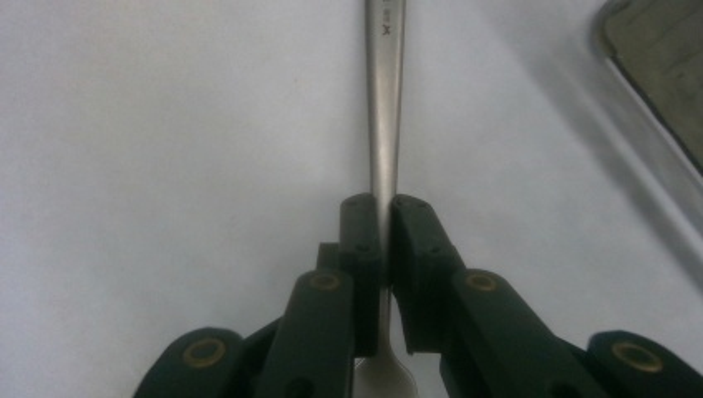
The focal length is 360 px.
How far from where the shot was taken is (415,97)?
0.393ft

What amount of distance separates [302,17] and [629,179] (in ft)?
0.401

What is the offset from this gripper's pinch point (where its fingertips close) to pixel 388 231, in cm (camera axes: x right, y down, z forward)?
(0.1, 0.2, -1.9)

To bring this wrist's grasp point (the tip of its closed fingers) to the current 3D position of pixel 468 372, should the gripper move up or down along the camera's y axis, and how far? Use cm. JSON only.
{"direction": "down", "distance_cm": 2.2}

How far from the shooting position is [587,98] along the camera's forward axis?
119mm

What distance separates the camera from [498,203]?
122 mm

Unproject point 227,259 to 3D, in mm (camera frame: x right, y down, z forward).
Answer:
(-42, 21, 124)

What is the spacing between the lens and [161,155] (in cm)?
12.2

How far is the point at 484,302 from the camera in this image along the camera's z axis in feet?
0.202

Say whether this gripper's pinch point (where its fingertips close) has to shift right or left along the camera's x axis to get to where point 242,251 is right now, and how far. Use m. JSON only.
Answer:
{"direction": "left", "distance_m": 0.046}

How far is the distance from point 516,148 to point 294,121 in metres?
0.075

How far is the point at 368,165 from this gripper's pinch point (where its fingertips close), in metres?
0.019

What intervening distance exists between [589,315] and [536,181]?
5.0 centimetres

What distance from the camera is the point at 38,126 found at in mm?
121

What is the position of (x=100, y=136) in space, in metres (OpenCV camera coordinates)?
(-0.085, -0.021, 0.122)

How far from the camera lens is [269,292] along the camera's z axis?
124 millimetres

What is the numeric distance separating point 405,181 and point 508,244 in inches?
1.63

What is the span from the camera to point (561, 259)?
0.122 m

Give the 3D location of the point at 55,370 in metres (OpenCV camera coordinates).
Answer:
(-0.104, 0.060, 0.126)

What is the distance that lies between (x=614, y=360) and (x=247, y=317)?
10.5 cm

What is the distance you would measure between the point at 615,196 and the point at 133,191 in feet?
0.538

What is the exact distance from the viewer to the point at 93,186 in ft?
0.402
